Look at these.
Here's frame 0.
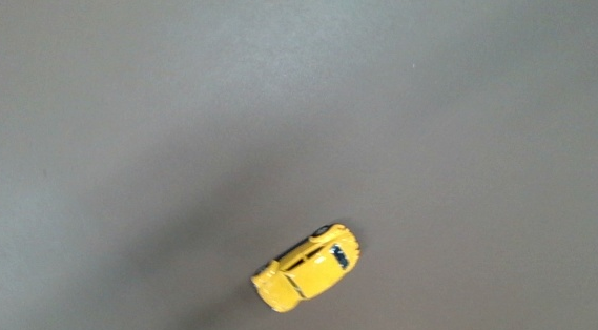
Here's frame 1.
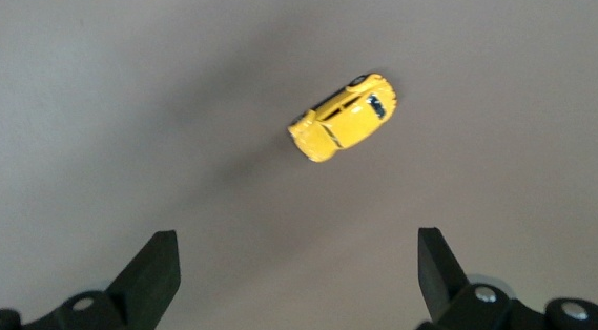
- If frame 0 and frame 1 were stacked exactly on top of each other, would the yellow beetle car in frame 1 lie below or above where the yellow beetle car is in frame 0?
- Above
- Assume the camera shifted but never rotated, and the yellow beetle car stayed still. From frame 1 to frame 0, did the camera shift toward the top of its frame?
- Yes
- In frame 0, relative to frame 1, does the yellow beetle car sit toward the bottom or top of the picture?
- Bottom
